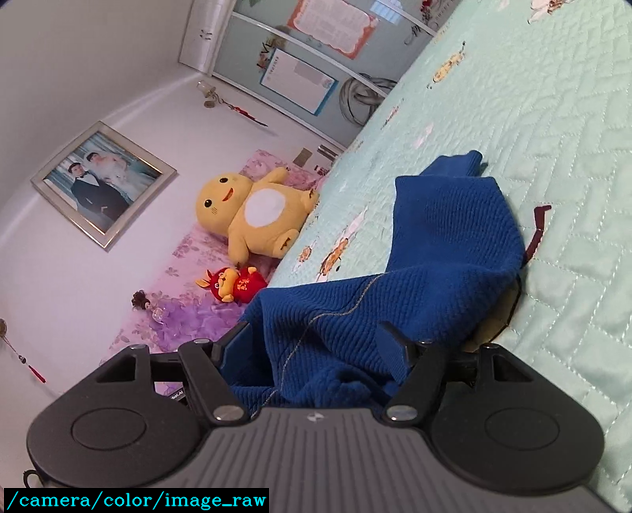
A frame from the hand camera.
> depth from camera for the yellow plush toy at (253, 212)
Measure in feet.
5
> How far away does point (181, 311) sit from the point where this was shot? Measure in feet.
4
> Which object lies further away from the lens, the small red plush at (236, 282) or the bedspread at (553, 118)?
small red plush
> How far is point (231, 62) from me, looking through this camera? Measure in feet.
7
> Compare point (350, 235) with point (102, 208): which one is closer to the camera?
point (350, 235)
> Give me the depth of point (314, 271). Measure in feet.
2
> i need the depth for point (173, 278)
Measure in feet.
4
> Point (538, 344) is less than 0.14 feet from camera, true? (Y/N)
N.
